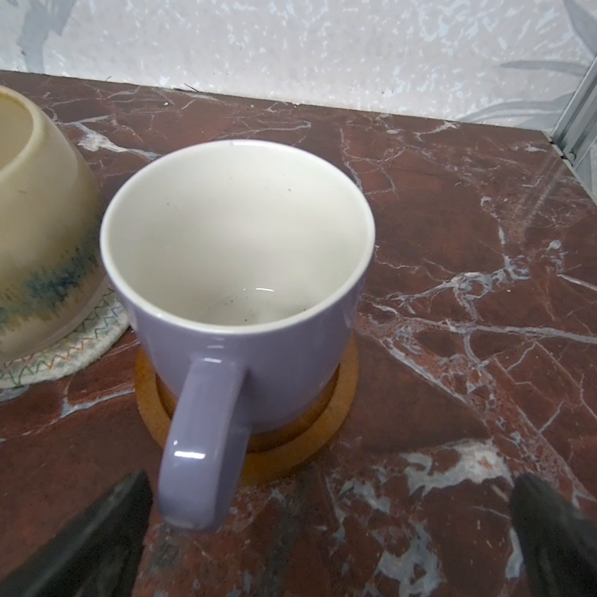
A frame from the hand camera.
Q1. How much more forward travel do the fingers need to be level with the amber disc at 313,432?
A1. 0.057 metres

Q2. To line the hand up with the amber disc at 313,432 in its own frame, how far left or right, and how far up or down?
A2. left 0.003 metres; down 0.043 metres

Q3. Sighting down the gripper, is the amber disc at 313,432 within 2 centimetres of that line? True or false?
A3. false

